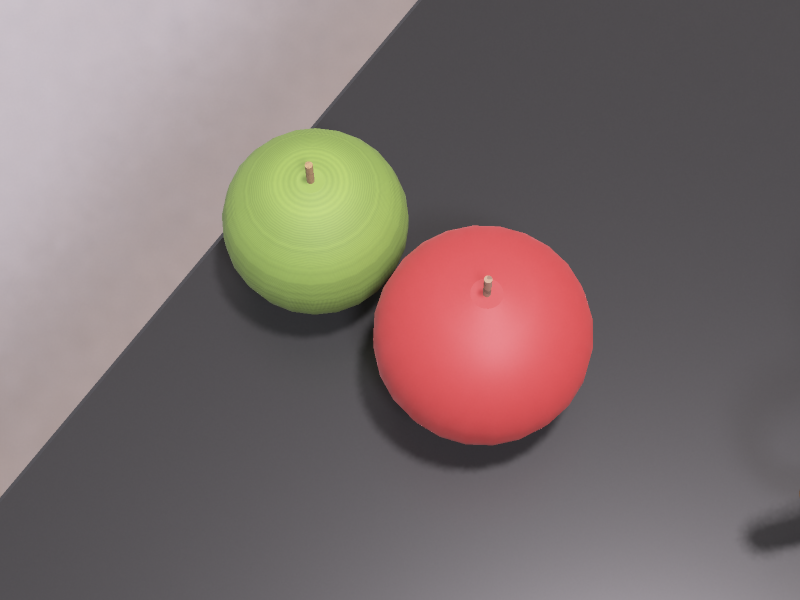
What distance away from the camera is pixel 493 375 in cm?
47.8

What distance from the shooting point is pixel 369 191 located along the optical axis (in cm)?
50.9

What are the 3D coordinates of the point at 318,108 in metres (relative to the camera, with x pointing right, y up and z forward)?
(-0.081, 0.190, 1.592)

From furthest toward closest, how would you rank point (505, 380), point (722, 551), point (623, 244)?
1. point (623, 244)
2. point (722, 551)
3. point (505, 380)

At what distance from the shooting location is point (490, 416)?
19.10 inches

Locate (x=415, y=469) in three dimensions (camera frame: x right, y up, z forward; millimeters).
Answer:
(5, -56, 526)

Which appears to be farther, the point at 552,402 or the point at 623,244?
the point at 623,244

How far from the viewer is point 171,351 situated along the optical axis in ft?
1.784

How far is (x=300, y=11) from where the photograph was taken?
142.4 centimetres

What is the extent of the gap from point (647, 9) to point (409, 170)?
0.112 m

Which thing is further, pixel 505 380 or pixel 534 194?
pixel 534 194

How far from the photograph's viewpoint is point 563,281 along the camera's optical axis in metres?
0.492

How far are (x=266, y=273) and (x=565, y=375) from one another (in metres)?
0.101

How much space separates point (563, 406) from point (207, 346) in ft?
0.412

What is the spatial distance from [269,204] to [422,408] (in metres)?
0.081

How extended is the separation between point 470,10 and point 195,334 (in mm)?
162

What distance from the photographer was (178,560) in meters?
0.514

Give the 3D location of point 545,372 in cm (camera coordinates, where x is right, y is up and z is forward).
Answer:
(4.4, -2.2, 48.2)

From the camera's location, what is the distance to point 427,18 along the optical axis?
0.598 m

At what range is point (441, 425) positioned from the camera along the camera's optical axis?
0.493m

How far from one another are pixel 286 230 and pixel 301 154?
2.6 centimetres

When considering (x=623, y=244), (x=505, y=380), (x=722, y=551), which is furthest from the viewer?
(x=623, y=244)
